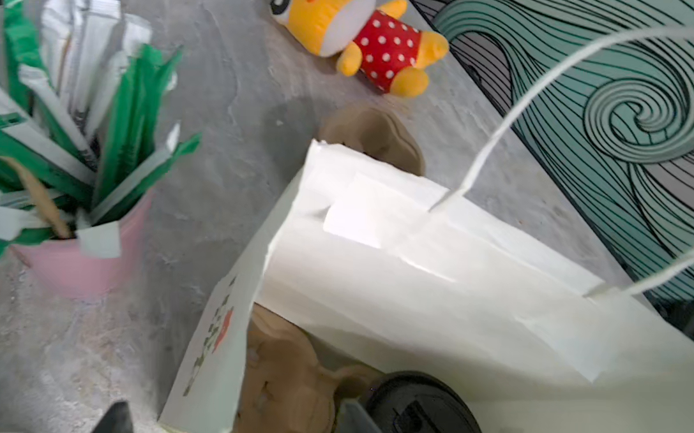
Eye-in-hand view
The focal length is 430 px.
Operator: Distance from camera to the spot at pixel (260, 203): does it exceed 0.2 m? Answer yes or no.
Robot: Yes.
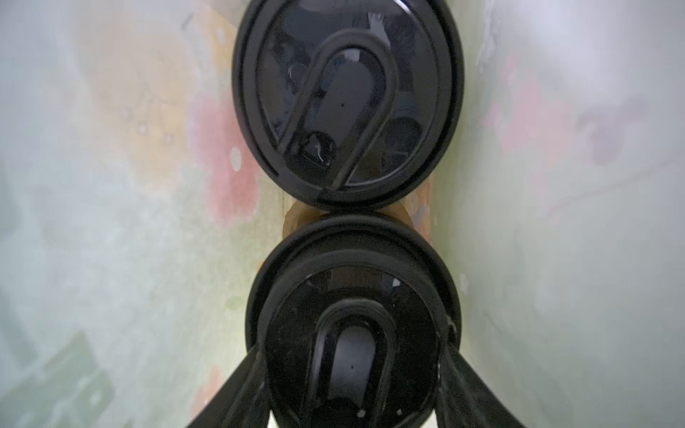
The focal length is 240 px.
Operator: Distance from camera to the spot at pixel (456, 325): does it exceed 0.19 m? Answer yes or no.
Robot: No.
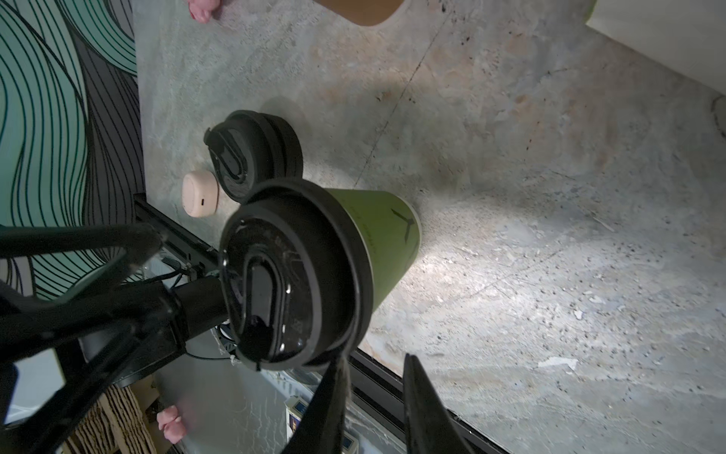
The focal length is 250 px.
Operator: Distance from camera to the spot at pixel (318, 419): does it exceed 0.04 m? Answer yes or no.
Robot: Yes.
